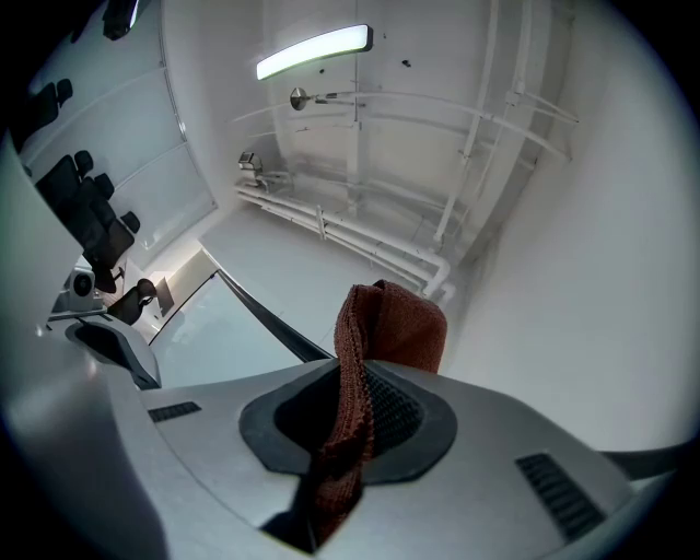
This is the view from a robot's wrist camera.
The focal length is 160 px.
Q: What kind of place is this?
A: A white-walled indoor room
Q: Which object, point x=368, y=303 or point x=346, y=210, has more distance to the camera?
A: point x=346, y=210
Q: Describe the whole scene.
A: A wide fisheye view looks up past a grey device with a dark opening, where a reddish-brown cloth hangs. White pipes run along the wall and ceiling, and a bright light is fixed overhead. Black office chairs stand on the left.
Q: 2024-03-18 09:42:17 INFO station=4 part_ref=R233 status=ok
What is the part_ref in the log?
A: R233
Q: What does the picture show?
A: A fisheye view of a grey gripper with a reddish-brown cloth at its opening, in a white room with pipes near the ceiling.
